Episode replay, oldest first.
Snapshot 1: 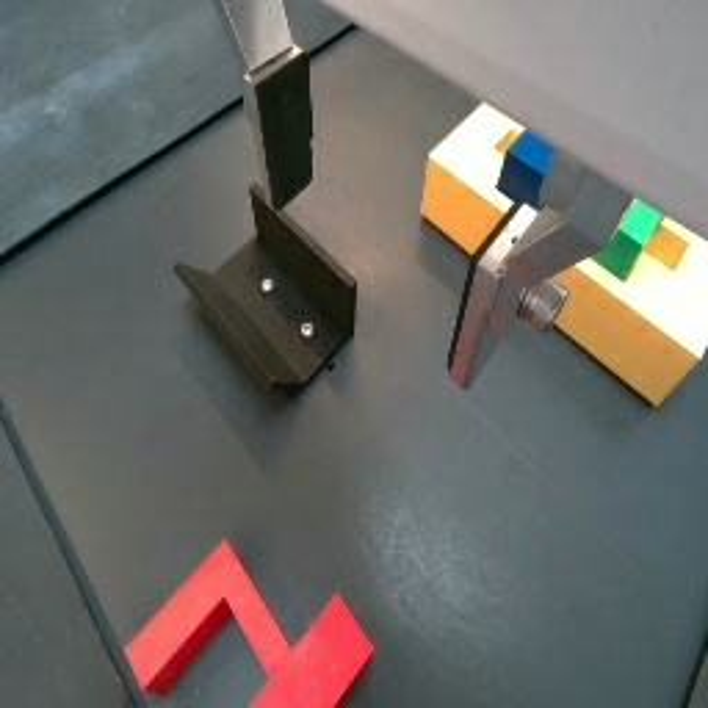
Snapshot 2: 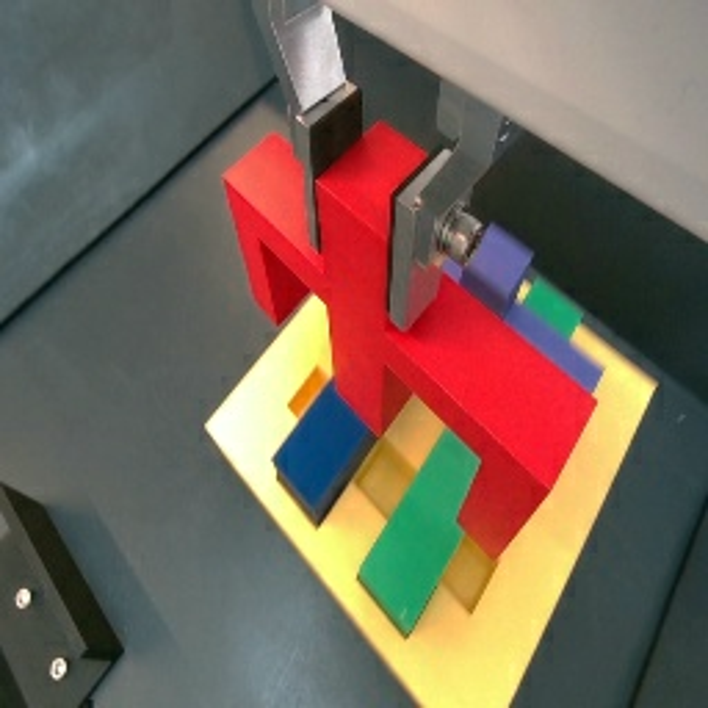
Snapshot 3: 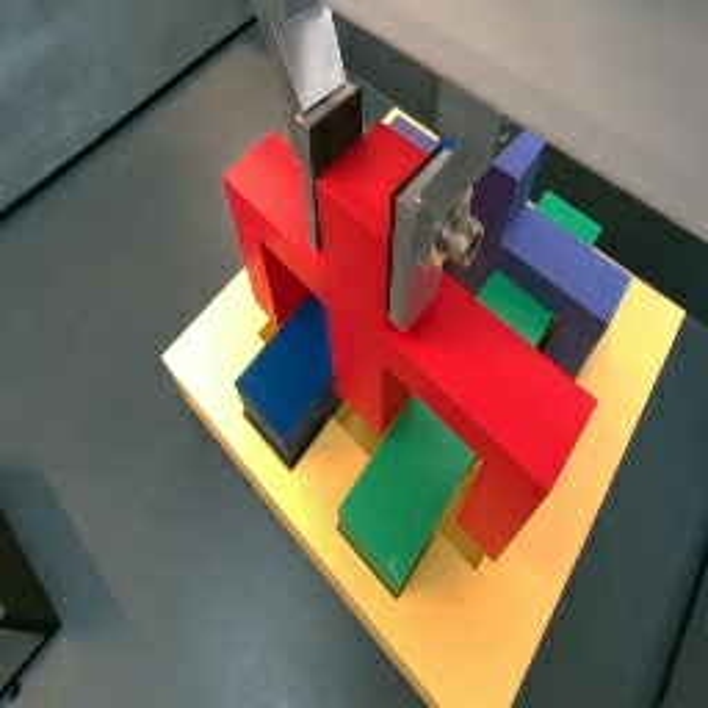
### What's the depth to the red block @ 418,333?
I'd say 5.9 in.

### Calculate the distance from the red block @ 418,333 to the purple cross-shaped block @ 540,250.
Just about 4.8 in.

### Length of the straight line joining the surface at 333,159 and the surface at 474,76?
I get 2.7 in.

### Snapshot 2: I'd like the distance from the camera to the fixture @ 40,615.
Around 12.2 in.

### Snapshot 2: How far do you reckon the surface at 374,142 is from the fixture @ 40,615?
Approximately 13.6 in.

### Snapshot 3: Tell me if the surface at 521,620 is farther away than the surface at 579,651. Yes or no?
No

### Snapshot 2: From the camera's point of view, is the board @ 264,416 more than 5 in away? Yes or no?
Yes

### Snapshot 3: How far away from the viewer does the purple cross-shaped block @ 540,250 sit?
About 9.2 in.

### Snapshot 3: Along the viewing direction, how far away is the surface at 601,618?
About 9.9 in.

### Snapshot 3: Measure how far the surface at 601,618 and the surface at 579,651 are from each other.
Around 0.8 in, point to point.

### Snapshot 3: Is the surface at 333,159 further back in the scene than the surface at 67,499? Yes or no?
No

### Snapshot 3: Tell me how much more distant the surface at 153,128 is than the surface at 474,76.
That's about 13.6 in.

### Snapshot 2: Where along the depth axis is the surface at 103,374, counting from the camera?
Roughly 15.3 in.

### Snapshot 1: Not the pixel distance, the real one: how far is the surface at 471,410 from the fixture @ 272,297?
I'd say 7.0 in.

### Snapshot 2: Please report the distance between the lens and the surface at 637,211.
Roughly 12.8 in from the viewpoint.

